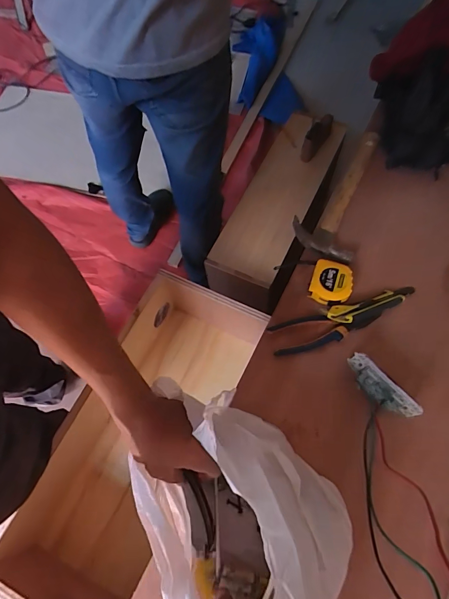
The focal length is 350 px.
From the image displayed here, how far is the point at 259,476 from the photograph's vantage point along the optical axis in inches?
14.95

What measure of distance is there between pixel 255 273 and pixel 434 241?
1.302ft

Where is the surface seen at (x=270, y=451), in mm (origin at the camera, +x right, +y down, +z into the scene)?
(59, 195, 448)

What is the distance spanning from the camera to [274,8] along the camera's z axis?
1.755 metres

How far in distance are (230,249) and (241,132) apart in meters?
0.885

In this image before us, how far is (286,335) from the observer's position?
56.8 centimetres

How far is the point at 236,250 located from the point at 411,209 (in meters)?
0.428

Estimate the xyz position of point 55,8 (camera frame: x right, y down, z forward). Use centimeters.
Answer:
(-27.3, -46.9, 56.4)

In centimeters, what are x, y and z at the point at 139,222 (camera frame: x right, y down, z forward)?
(-30.3, -27.6, 124.6)

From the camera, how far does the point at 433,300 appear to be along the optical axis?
0.611m

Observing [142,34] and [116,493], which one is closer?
[142,34]

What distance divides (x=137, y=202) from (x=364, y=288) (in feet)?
2.742

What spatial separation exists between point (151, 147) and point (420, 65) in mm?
932

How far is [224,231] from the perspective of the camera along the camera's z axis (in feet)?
3.220

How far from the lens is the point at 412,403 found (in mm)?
482

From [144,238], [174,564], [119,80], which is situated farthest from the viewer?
[144,238]

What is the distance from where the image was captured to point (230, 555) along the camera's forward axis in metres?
0.445

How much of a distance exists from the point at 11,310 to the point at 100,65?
515 millimetres

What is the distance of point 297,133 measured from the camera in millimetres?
1025

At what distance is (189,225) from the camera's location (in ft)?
3.365

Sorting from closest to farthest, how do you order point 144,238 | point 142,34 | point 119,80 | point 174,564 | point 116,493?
point 174,564
point 142,34
point 119,80
point 116,493
point 144,238

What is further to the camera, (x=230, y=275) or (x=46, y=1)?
(x=230, y=275)

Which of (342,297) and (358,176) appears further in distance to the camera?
(358,176)
